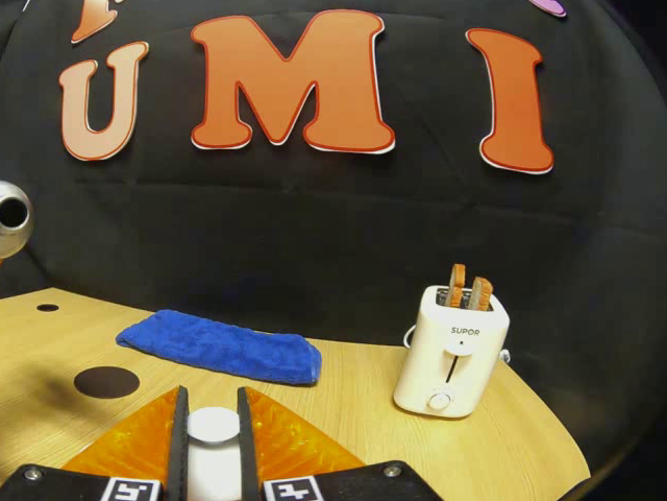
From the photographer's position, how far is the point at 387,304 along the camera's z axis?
0.633m

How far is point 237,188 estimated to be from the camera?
61.1cm

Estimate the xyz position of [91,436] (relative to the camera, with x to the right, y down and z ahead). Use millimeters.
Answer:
(-250, 257, 250)

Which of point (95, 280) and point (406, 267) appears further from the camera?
point (95, 280)

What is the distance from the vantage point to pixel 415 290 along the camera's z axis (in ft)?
2.024

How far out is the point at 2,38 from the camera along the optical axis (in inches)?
20.06

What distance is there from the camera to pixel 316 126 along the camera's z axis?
0.561m

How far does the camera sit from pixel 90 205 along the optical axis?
64.3 cm

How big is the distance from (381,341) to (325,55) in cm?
62.6

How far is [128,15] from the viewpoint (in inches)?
21.07

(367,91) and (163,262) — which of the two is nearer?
(367,91)

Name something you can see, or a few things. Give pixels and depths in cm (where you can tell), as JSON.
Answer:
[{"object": "white lid", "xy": [215, 426]}, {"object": "toaster", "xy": [451, 352], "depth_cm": 38.0}, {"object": "coaster", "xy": [106, 380], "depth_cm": 37.7}, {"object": "cloth", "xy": [222, 347], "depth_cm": 55.9}]

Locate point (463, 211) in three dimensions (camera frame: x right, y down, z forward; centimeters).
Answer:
(23.8, -7.3, 55.7)

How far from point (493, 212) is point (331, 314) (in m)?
0.379

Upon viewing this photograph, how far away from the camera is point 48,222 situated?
2.179 ft

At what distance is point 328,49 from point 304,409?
2.216 feet

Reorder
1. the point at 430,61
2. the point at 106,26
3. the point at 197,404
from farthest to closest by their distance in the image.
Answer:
the point at 106,26 > the point at 430,61 > the point at 197,404

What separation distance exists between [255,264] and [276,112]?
13.26 inches
